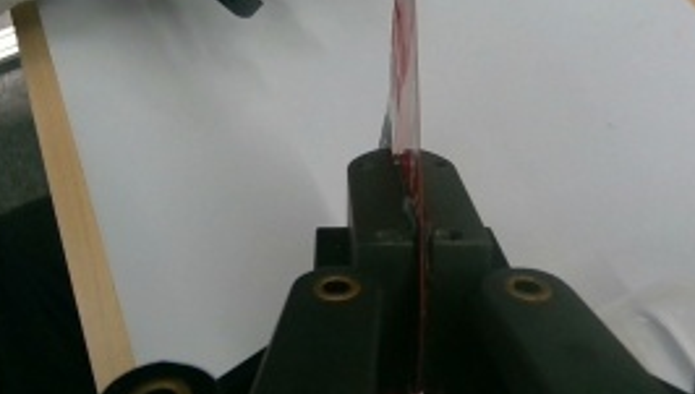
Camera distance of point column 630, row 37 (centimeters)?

About 44.6 cm

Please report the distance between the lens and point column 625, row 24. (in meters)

About 0.451 m

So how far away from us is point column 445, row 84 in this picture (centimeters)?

About 43.8 cm

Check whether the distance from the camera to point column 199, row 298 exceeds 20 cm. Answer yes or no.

Yes

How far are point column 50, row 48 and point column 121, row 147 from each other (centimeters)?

About 12.4 cm

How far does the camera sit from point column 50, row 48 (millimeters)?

About 471 mm

